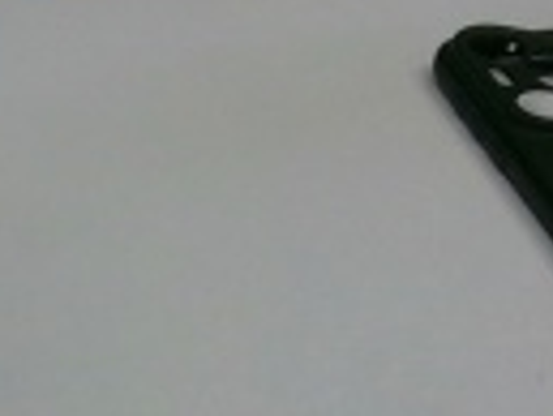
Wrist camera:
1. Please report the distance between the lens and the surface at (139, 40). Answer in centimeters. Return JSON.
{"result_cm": 32.0}
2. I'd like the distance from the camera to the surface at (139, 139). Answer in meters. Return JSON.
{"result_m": 0.270}
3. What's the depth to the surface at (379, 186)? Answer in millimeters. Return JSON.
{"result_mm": 250}
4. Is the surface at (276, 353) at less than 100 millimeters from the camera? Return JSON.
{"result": false}
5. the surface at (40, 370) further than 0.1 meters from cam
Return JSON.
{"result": true}
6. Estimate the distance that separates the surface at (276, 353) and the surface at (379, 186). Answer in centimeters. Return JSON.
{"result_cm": 6.9}
